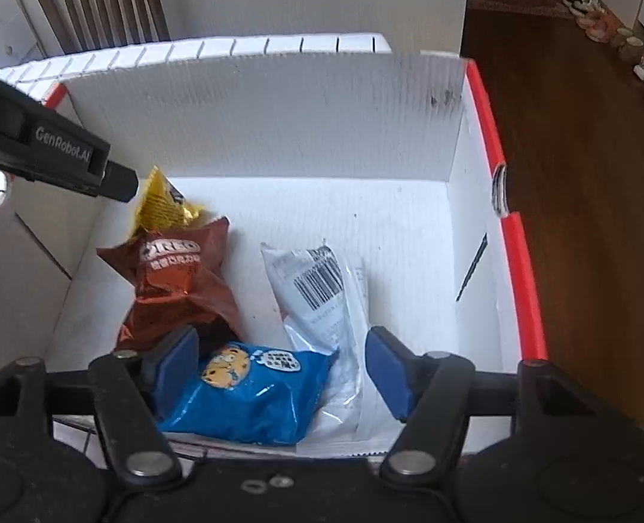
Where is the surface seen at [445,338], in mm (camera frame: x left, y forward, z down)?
(-75, 259, 47)

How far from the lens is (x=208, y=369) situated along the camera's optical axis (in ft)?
0.698

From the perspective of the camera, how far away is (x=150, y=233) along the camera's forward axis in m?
0.247

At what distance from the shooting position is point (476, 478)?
0.055 meters

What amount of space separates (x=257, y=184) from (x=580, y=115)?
5.384ft

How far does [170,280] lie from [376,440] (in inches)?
5.48

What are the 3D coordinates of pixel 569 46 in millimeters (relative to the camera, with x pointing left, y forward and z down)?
(-1226, 1732, -1007)

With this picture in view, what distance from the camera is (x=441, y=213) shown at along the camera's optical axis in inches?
12.11

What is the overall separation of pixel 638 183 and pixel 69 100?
1.673m

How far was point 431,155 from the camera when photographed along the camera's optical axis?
300 millimetres

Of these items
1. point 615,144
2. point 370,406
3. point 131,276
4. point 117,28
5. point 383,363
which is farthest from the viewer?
point 615,144

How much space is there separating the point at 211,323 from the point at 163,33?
3.356 ft

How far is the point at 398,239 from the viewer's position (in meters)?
0.299

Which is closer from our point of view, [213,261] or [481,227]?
[481,227]

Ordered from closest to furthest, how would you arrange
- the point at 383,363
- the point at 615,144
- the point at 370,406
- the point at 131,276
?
the point at 383,363
the point at 370,406
the point at 131,276
the point at 615,144

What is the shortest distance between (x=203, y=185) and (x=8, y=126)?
234 mm

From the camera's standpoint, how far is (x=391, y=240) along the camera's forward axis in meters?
0.299

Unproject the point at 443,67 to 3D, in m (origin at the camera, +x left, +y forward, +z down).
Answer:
(-0.074, 0.240, -0.113)

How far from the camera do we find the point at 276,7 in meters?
1.050

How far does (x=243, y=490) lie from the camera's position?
5.4 centimetres

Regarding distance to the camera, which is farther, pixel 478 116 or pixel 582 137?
pixel 582 137

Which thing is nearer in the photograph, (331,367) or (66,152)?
(66,152)

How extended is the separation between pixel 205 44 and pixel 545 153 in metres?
1.290
